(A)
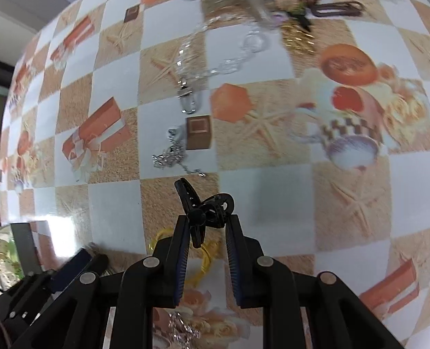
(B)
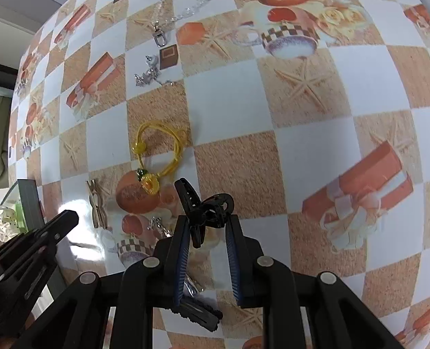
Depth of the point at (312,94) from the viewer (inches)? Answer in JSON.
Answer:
{"result_in": 5.7}
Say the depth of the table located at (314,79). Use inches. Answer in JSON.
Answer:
{"result_in": 5.7}
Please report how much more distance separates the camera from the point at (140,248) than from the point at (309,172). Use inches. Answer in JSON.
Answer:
{"result_in": 1.7}
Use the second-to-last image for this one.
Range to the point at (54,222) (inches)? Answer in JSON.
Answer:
{"result_in": 7.9}
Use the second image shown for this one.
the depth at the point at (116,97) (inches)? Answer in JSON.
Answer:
{"result_in": 7.8}
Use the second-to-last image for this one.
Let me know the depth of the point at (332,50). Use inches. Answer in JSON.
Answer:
{"result_in": 5.1}
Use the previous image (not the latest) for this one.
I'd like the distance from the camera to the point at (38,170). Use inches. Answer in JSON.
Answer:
{"result_in": 8.4}
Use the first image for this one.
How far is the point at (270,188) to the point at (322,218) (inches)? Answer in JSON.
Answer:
{"result_in": 1.7}
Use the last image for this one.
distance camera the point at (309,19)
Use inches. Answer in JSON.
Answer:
{"result_in": 5.5}
